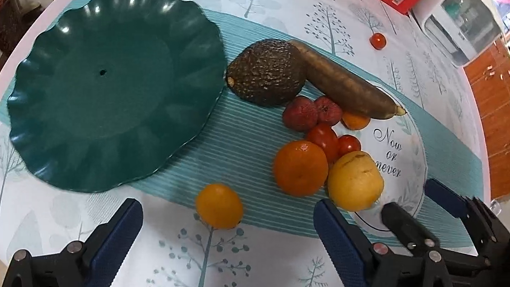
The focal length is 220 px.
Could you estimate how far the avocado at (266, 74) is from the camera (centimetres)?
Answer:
16.8 centimetres
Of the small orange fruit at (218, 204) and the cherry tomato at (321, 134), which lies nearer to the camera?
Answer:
The small orange fruit
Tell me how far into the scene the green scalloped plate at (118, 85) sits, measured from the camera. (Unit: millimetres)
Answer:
191 millimetres
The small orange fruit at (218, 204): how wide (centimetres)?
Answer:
3.7 centimetres
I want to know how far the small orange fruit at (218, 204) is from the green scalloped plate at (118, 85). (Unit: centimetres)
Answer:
14.4 centimetres
